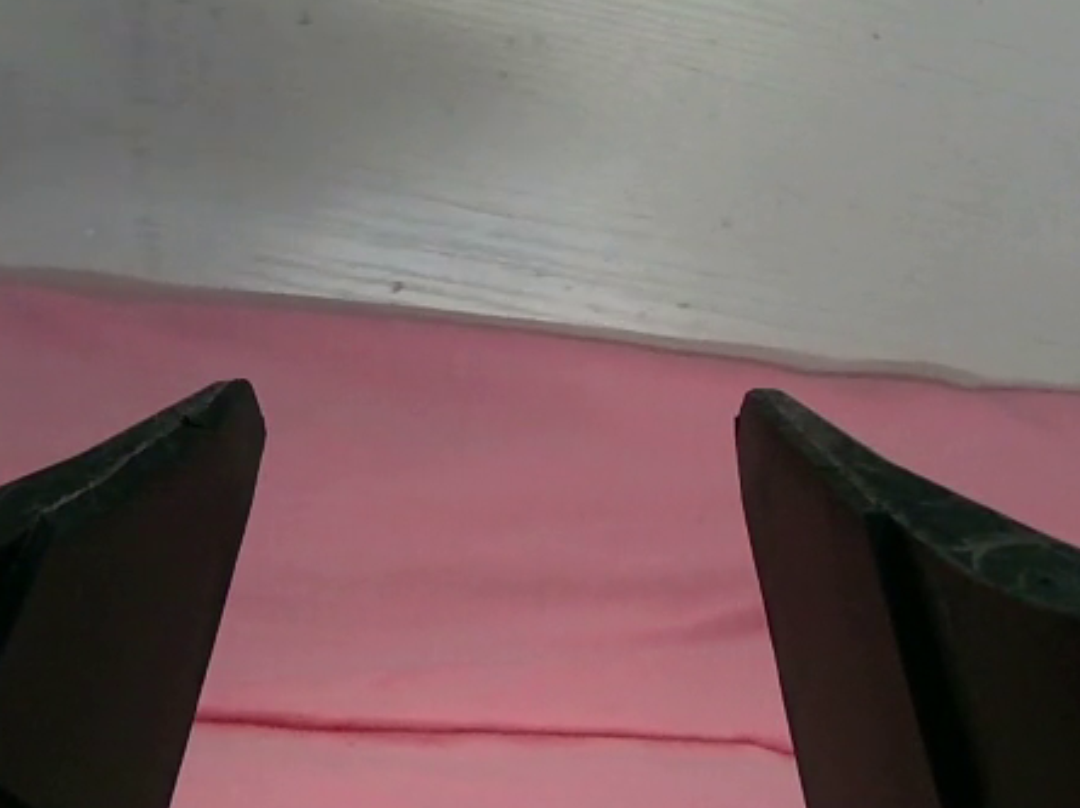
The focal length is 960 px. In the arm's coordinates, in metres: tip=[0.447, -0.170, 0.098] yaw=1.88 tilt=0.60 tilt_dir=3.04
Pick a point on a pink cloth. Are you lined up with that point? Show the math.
Pink cloth: at (493, 661)
Where the gripper would land if lowered straight down: (420, 264)
Offset right in the picture ≈ 0.015 m
Offset up in the picture ≈ -0.119 m
Picture right, in the arm's axes = (cos(yaw), sin(yaw)) = (cos(1.88), sin(1.88)) = (-0.304, 0.953)
Picture up, in the arm's axes = (-sin(yaw), cos(yaw)) = (-0.953, -0.304)
Move = offset right · picture right + offset up · picture up = 0.015 · (-0.304, 0.953) + (-0.119) · (-0.953, -0.304) = (0.109, 0.050) m
Goal = tip + move = (0.447, -0.170) + (0.109, 0.050) = (0.556, -0.120) m
Length of the move = √(0.109² + 0.050²) = 0.120 m
Lined up (within 0.02 m)? 0.120 ≥ 0.02, so no
